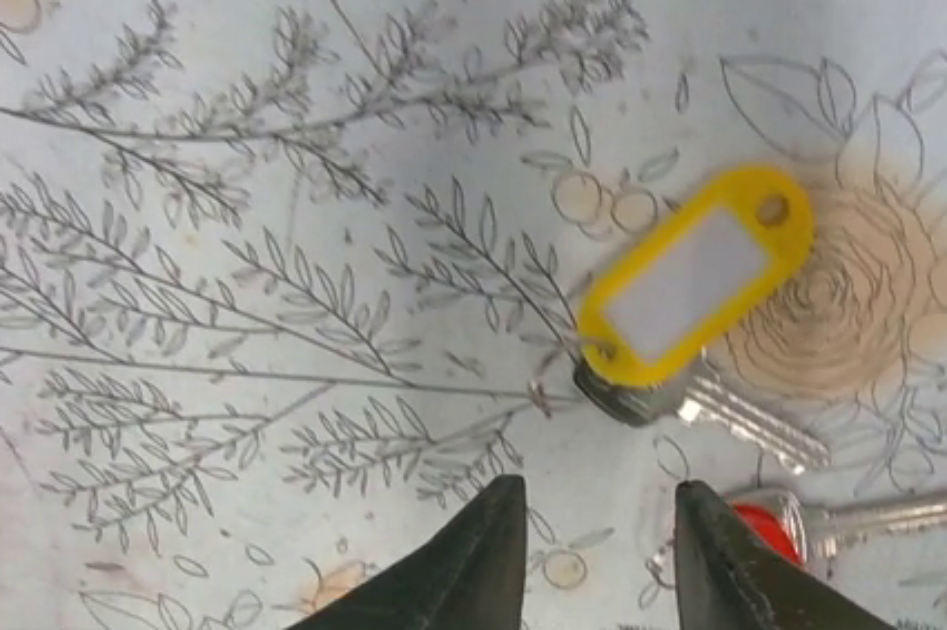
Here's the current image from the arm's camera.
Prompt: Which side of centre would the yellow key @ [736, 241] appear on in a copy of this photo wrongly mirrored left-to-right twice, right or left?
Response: Right.

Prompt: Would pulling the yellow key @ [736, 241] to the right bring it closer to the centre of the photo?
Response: No.

